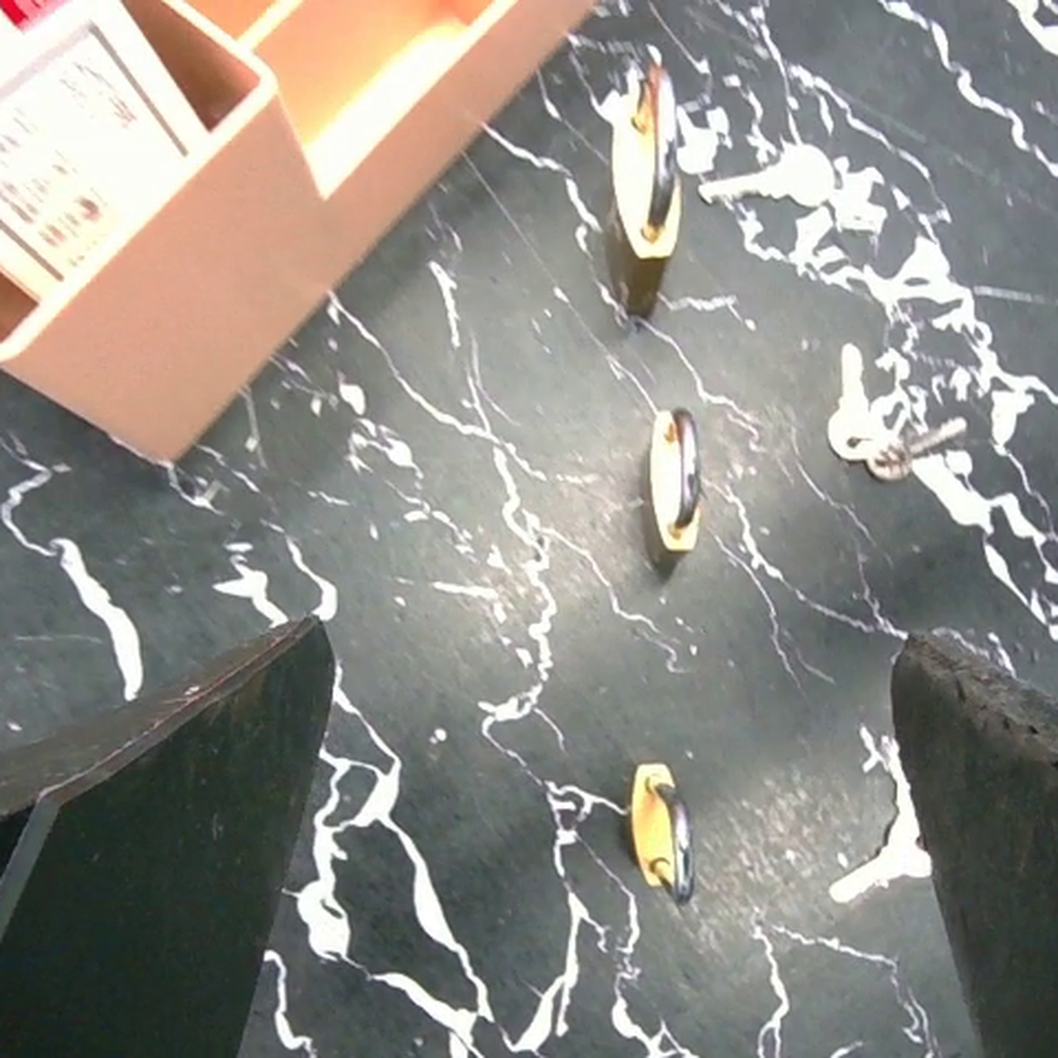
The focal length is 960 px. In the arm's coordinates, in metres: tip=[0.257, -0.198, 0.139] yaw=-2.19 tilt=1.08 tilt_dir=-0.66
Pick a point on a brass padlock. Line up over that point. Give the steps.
Brass padlock: at (646, 181)
Going straight down, the gripper lands at: (573, 687)
Error right in the image ≈ 0.016 m
Error up in the image ≈ 0.129 m
Image right, in the arm's axes = (cos(yaw), sin(yaw)) = (cos(-2.19), sin(-2.19)) = (-0.580, -0.814)
Image up, in the arm's axes = (-sin(yaw), cos(yaw)) = (0.814, -0.580)
Move = error right × image right + error up × image up = 0.016 × (-0.580, -0.814) + 0.129 × (0.814, -0.580) = (0.096, -0.088) m
Goal = tip + move = (0.257, -0.198) + (0.096, -0.088) = (0.353, -0.286) m
Length of the move = √(0.096² + (-0.088)²) = 0.130 m
Already lined up (within 0.02 m)? 0.130 ≥ 0.02, so no
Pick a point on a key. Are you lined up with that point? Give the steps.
Key: at (803, 177)
Going straight down, the gripper lands at: (573, 687)
Error right in the image ≈ 0.071 m
Error up in the image ≈ 0.162 m
Image right, in the arm's axes = (cos(yaw), sin(yaw)) = (cos(-2.19), sin(-2.19)) = (-0.580, -0.814)
Image up, in the arm's axes = (-sin(yaw), cos(yaw)) = (0.814, -0.580)
Move = error right × image right + error up × image up = 0.071 × (-0.580, -0.814) + 0.162 × (0.814, -0.580) = (0.091, -0.152) m
Goal = tip + move = (0.257, -0.198) + (0.091, -0.152) = (0.348, -0.350) m
Length of the move = √(0.091² + (-0.152)²) = 0.177 m
Lined up (within 0.02 m)? 0.177 ≥ 0.02, so no
